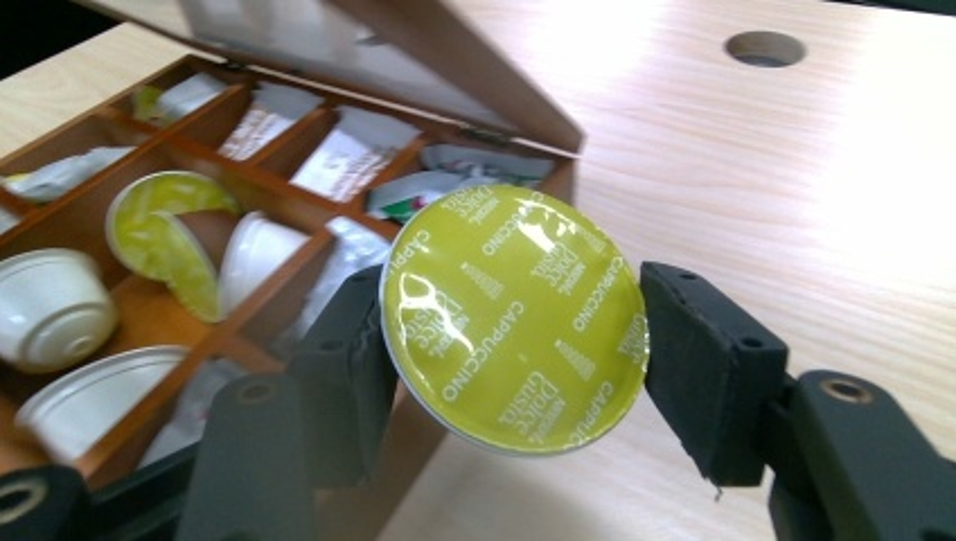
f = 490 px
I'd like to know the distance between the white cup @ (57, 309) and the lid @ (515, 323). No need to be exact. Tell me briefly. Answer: A string stretched from the white cup @ (57, 309) to the lid @ (515, 323) would measure 0.21 m.
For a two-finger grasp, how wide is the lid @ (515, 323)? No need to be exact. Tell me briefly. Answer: A grasp on the lid @ (515, 323) requires a jaw opening of about 0.05 m.
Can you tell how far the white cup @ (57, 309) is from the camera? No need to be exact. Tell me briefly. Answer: The white cup @ (57, 309) is at a depth of 0.19 m.
